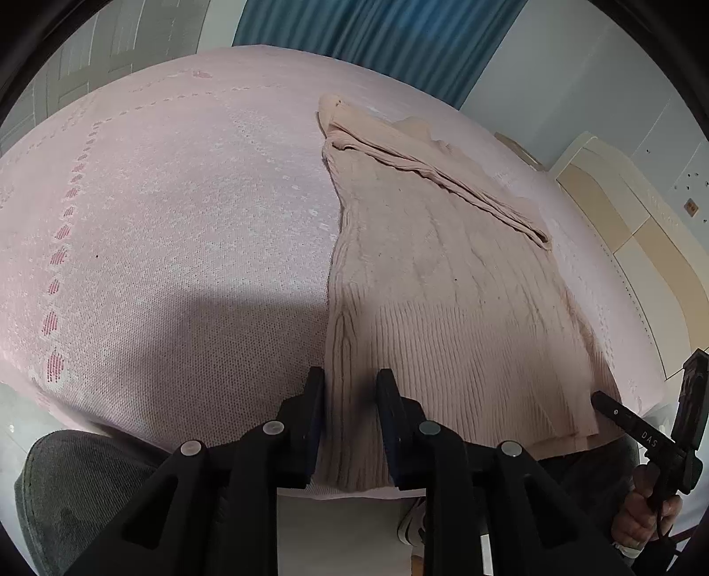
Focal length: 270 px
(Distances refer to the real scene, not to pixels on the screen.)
est. distance pixel (212, 236) to pixel (287, 120) - 0.231 metres
estimated depth of the pink bedspread at (177, 231) - 0.136 metres
lens-to-pixel (546, 395) distance - 0.170 metres
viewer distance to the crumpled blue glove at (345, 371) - Crumpled blue glove not visible
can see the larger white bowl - NO
